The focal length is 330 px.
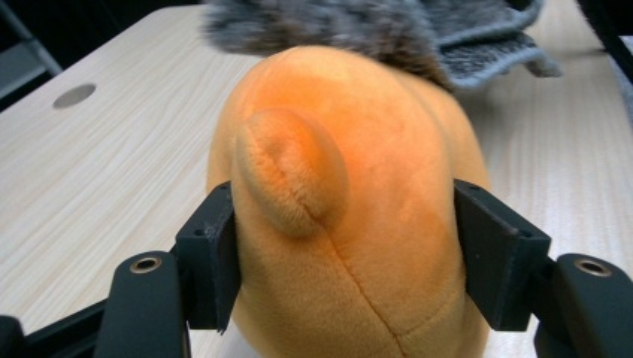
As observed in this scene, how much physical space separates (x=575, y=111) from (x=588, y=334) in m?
0.22

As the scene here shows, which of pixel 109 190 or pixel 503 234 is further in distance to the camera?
pixel 109 190

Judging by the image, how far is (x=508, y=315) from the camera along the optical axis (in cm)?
7.2

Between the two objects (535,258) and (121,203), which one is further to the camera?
(121,203)

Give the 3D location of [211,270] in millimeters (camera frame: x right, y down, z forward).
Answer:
(-23, 20, 70)

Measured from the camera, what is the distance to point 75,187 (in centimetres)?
26.3

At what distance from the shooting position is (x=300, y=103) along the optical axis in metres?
0.08

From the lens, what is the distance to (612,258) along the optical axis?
150mm

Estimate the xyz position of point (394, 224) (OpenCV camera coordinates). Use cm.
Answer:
(1.9, 1.1, 7.7)

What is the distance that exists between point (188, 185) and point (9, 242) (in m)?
0.14

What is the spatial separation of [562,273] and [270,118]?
6.8 centimetres

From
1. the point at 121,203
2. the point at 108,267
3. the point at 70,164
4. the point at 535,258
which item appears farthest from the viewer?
the point at 70,164

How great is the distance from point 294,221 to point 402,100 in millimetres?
43

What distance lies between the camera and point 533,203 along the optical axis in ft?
0.58

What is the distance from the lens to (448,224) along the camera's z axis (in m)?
0.08

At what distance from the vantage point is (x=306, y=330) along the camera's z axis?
78mm

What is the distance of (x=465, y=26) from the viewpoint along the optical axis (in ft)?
0.49
